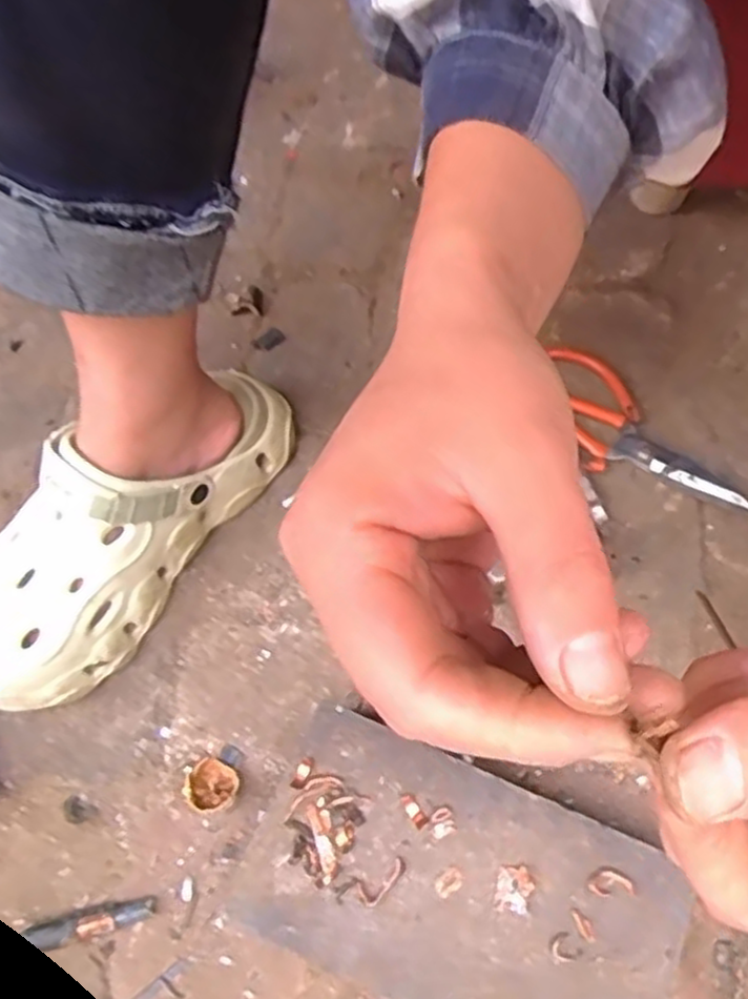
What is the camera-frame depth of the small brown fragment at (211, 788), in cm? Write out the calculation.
Opposite edges: (182, 785), (241, 784)
Real span across the view ≈ 3.5 cm
Span in pixels = sqrt((241 - 182)^2 + (785 - 784)^2) = 59 px
Focal length ≈ 760 px
Depth = focal length * real span / span in pixels = 760 * 3.5 / 59 = 45.1 cm
